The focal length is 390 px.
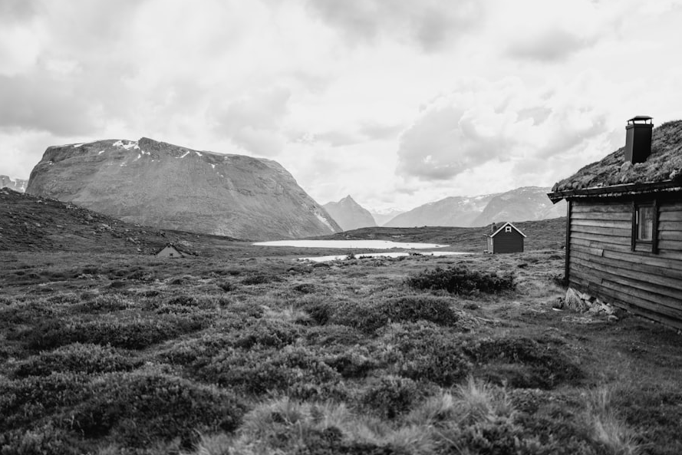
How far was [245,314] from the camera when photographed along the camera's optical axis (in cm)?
1469

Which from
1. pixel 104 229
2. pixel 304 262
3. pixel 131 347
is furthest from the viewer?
pixel 104 229

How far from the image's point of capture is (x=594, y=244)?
687 inches

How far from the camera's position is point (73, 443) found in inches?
241

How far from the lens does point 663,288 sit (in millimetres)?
12964

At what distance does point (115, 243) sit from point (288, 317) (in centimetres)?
5378

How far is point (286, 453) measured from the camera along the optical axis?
524cm

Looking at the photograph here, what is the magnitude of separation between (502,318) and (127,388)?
12598mm

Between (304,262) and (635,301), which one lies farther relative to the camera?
(304,262)

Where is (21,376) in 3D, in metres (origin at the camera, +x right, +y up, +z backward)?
(-7.23, -3.37, -8.83)

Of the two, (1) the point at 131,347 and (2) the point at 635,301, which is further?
(2) the point at 635,301

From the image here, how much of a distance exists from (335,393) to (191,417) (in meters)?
2.61

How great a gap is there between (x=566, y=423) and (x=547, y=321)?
9.46m

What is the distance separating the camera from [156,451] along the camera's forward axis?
18.6ft

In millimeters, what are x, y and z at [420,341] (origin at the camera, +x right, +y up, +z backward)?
(2081, -3021, -10205)

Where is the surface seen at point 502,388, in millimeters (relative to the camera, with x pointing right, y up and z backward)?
(3144, -3137, -7512)

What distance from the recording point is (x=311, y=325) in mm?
13482

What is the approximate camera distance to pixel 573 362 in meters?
9.38

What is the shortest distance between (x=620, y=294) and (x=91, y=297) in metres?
22.4

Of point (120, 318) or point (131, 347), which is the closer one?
point (131, 347)

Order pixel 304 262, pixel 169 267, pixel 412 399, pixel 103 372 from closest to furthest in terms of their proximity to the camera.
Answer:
pixel 412 399 → pixel 103 372 → pixel 169 267 → pixel 304 262

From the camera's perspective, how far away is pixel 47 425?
645cm

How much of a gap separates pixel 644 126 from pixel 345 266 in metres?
25.2
